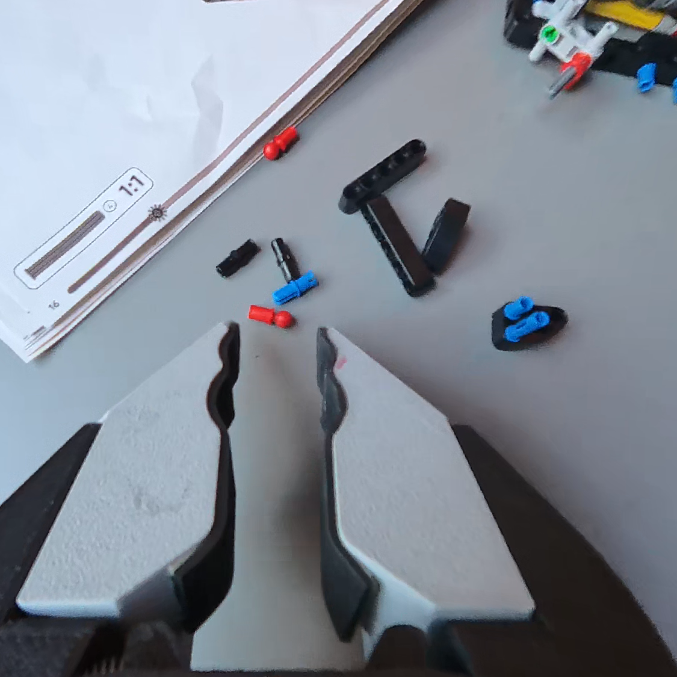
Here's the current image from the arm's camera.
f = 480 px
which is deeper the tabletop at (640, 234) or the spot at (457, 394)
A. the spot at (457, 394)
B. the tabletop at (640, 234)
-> B.
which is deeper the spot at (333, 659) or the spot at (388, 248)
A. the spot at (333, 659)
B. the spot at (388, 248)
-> B.
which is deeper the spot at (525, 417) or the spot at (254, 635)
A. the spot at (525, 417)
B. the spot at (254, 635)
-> A.
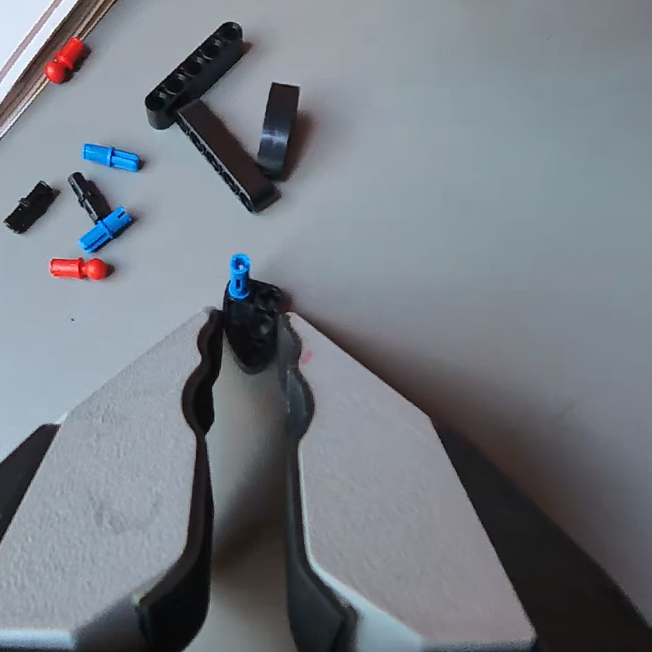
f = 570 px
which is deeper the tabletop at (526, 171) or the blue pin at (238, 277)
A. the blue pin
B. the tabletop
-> B.
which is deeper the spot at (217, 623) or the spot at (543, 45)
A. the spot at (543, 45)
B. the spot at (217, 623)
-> A.
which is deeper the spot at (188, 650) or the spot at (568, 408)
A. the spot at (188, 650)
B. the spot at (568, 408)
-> B.
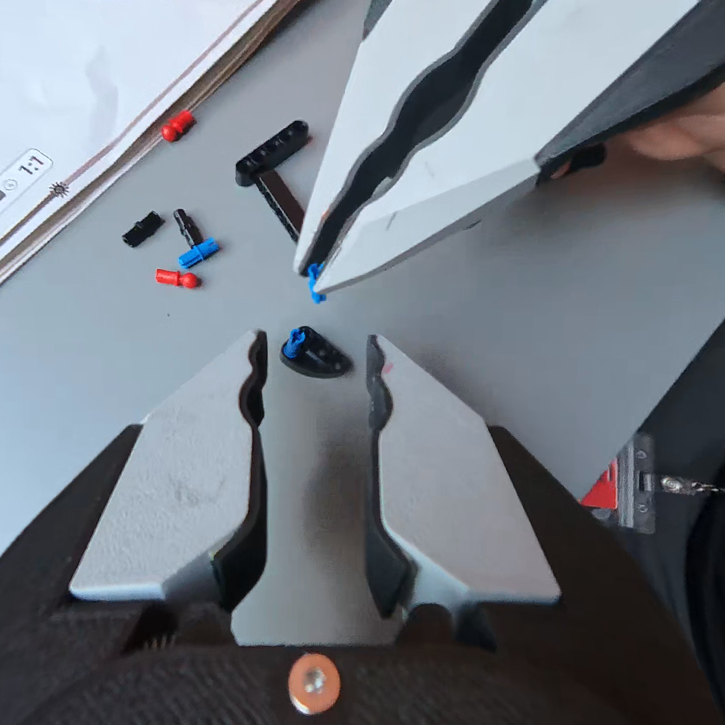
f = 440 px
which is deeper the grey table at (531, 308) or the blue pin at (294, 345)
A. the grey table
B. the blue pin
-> A.
